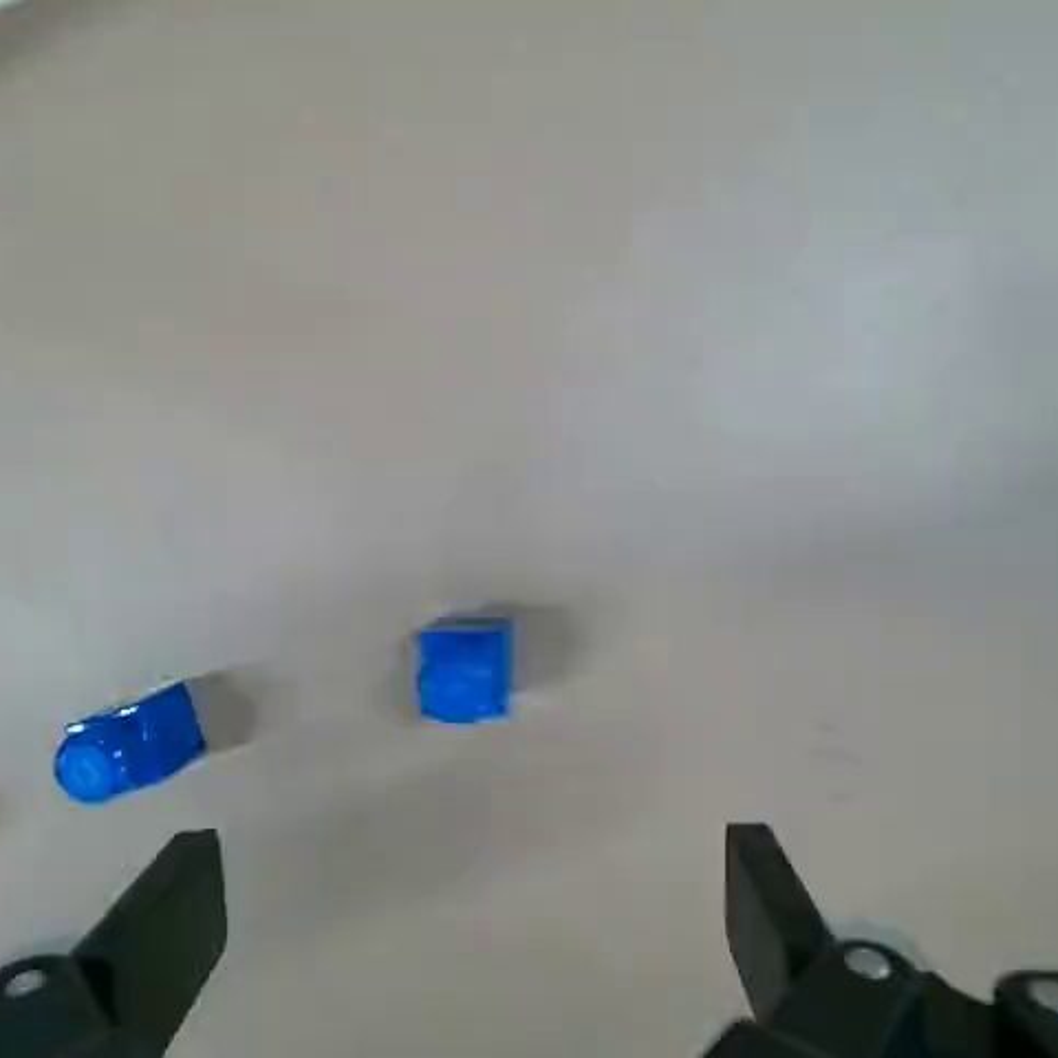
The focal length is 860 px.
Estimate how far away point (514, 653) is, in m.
0.363
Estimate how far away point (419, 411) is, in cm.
36.2
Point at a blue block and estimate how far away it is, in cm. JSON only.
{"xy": [117, 750], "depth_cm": 31.5}
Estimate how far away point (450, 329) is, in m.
0.360
